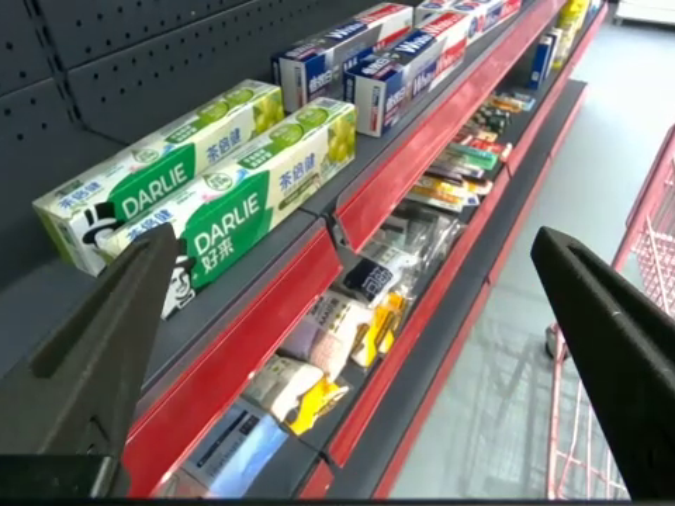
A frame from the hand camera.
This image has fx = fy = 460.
- Does the spot at [445, 256] lie farther from the camera than the spot at [256, 28]? (yes/no)
- yes
- Length of the straight line joining the spot at [426, 408] and the spot at [646, 463] in mm?
- 1110mm
- How far is the spot at [256, 28] located from the spot at [187, 326] in mm?
- 521mm
- What's the camera depth reading for the spot at [426, 408] in mm?
- 1134mm
- Find the depth of the spot at [646, 463]. I need it in mm.
- 90mm
- Is the spot at [187, 326] nearer the camera than the spot at [467, 288], or is it the reverse?
- the spot at [187, 326]
- Please give distance of the spot at [445, 256] from the spot at [467, 288]. I need it in mm.
- 482mm
- 2000mm: is the spot at [438, 408] farther than that from the camera? (yes/no)
- no
